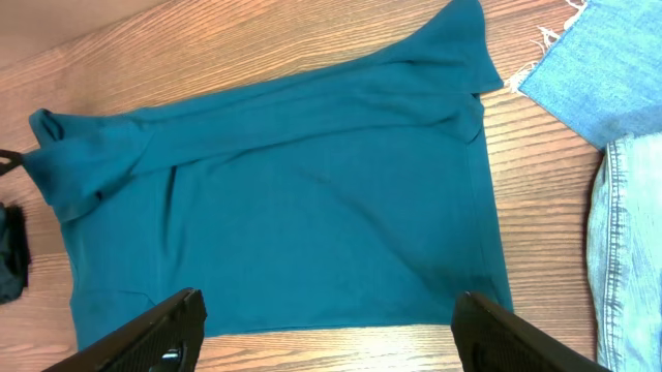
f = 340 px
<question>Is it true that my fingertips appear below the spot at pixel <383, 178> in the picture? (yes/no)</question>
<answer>yes</answer>
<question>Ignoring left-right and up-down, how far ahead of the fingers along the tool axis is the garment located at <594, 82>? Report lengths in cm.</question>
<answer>approx. 27.8 centimetres</answer>
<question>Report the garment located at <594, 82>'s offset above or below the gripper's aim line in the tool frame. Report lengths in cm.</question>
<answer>up: 2.6 centimetres</answer>
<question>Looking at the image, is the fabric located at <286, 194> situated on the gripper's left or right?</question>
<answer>left</answer>
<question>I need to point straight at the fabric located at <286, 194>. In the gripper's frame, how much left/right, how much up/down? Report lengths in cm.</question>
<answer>left: 5.9 centimetres, down: 12.9 centimetres</answer>
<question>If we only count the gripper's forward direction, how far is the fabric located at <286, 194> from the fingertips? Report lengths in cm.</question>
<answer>approx. 33.2 centimetres</answer>
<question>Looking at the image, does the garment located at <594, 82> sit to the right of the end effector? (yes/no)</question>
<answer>yes</answer>
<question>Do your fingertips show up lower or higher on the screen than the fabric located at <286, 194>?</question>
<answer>lower</answer>
